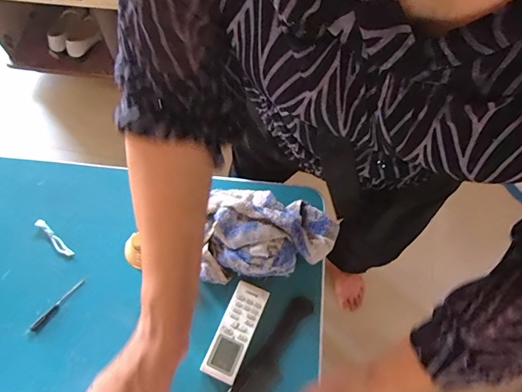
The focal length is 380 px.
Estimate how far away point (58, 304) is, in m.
0.506
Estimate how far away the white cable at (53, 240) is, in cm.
54.5
